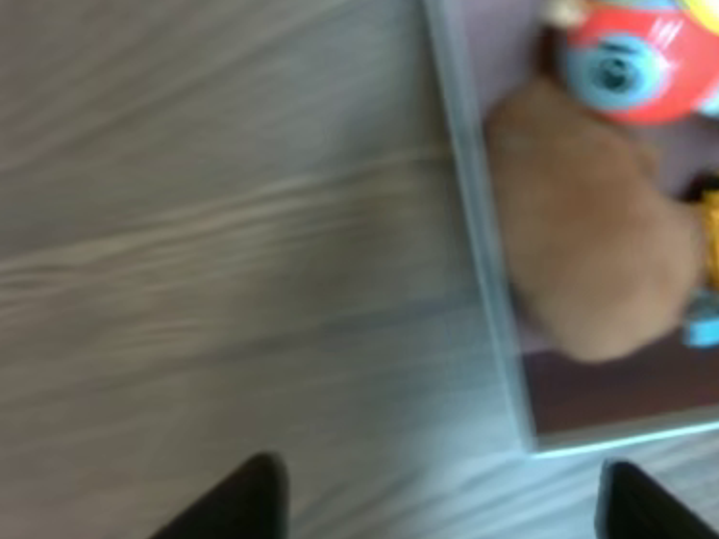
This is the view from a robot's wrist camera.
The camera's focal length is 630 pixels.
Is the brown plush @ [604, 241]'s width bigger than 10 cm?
nope

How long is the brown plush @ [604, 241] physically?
around 10.3 cm

